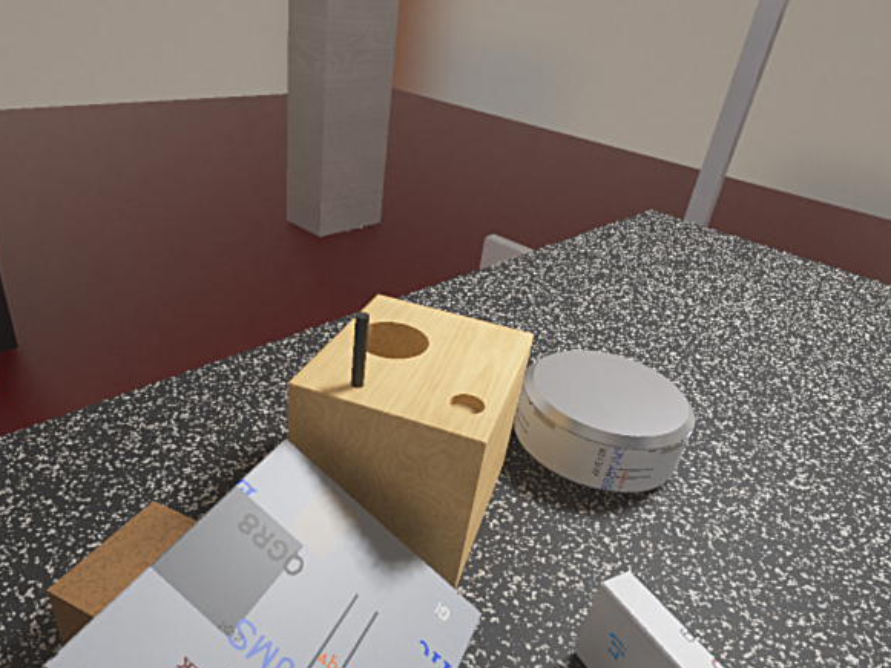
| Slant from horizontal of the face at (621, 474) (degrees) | 90° |
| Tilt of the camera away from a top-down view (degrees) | 62° |
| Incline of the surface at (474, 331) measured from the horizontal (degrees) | 0° |
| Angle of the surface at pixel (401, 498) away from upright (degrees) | 0° |
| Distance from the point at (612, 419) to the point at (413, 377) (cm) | 11.4 cm |
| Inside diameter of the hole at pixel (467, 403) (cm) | 1.3 cm |
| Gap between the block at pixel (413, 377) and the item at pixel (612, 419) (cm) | 1.4 cm |
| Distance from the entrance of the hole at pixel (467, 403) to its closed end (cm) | 0.4 cm |
